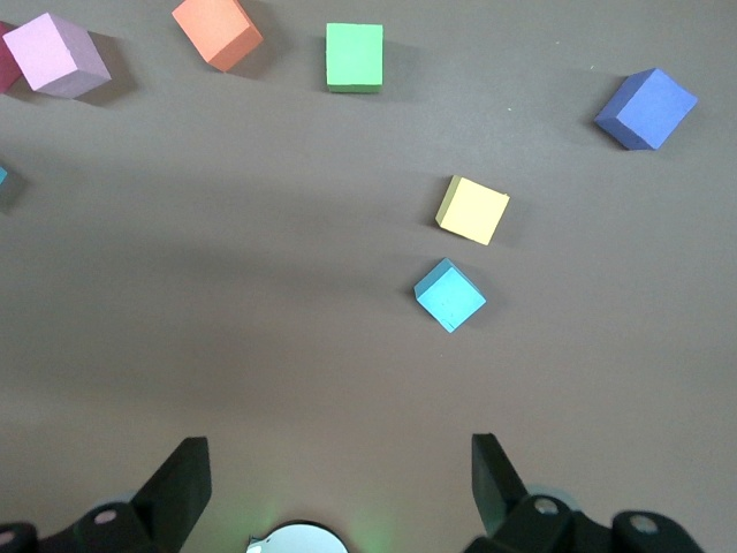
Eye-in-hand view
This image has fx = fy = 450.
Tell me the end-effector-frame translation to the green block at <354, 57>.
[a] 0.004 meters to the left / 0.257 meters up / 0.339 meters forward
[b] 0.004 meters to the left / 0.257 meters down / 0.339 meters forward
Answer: a
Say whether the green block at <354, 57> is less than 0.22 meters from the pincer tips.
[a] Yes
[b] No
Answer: b
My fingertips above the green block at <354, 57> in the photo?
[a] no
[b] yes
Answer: a
